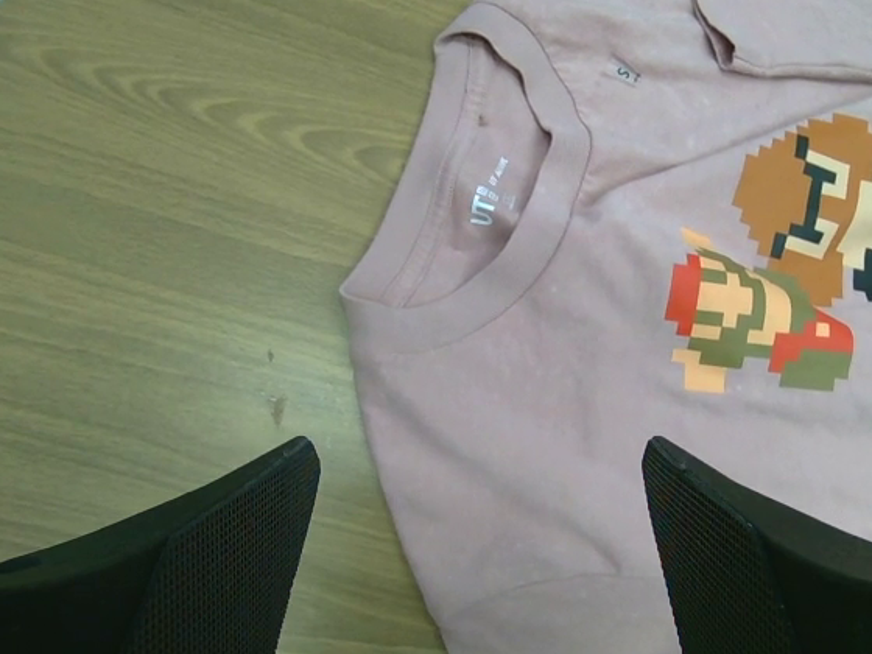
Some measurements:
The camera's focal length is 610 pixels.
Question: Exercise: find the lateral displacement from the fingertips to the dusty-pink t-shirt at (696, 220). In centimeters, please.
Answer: right 10.9 centimetres

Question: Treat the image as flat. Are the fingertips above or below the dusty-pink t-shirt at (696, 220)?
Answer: below

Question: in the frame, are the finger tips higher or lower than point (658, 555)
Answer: higher

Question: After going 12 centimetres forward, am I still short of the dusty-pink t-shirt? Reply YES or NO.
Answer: YES

